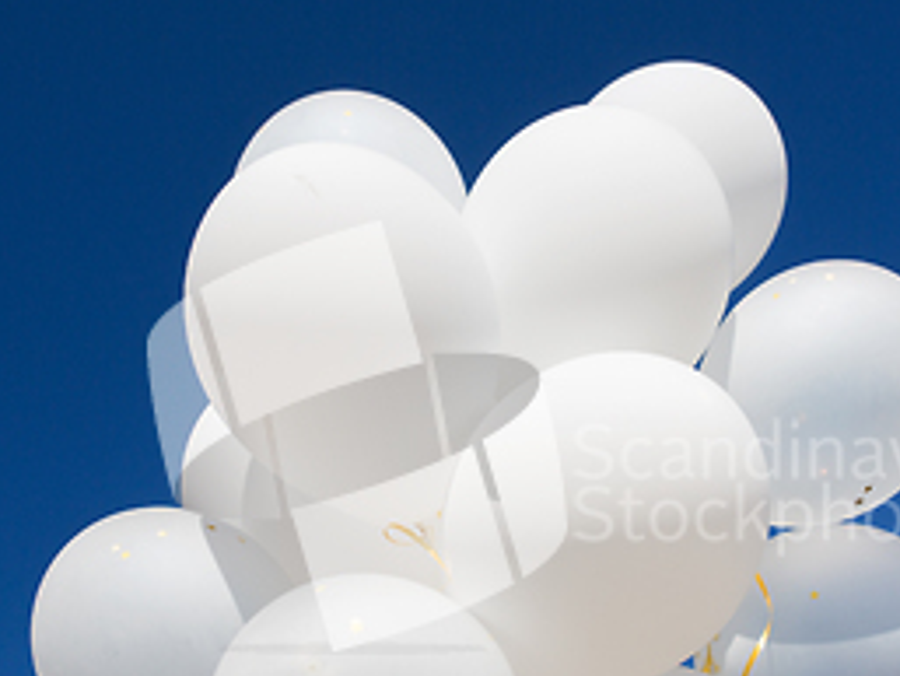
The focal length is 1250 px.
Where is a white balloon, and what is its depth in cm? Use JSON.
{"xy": [337, 316], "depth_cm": 102.4}
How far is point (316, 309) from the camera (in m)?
1.02
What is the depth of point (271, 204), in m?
1.04
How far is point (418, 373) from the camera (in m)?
1.06
